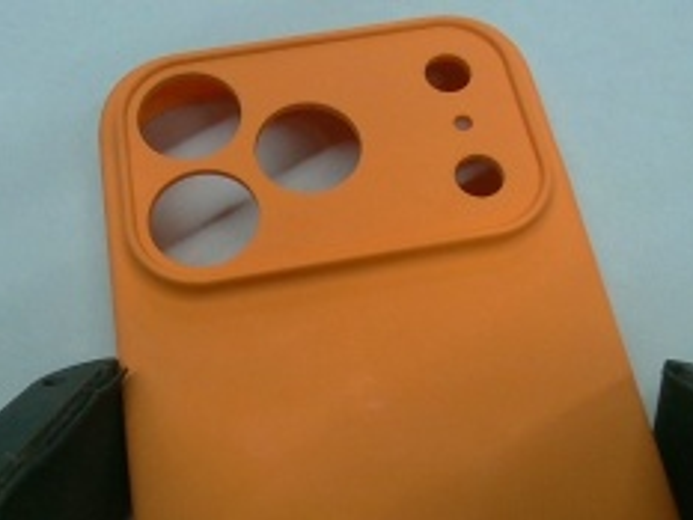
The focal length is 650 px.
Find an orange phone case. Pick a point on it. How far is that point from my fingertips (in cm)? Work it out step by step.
Where the fingertips would meet: at (373, 399), depth ~ 11.4 cm
Orange phone case: at (408, 515), depth ~ 8.1 cm
Forward = object depth - fingertip depth = 8.1 - 11.4 = -3.3 cm
Right of the fingertips ~ 0.2 cm
Down from the fingertips ~ 1.2 cm
Total distance = sqrt(forward**2 + right**2 + down**2) = sqrt((-3.3)**2 + 0.2**2 + 1.2**2) = 3.5 cm
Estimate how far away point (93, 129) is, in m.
0.121
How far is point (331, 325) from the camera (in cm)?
8.8
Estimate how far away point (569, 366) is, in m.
0.087
